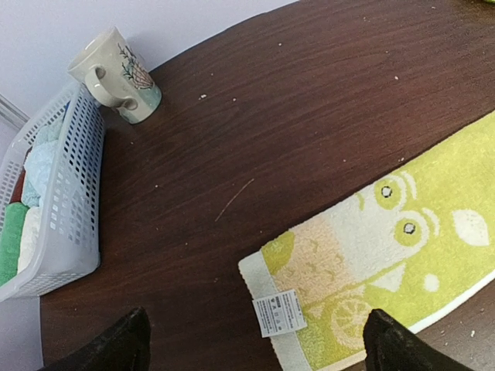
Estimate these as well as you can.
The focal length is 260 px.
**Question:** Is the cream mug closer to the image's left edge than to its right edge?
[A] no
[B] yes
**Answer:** [B] yes

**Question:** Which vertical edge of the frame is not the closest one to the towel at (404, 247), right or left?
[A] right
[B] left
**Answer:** [B] left

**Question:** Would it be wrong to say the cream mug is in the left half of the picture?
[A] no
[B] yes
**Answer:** [A] no

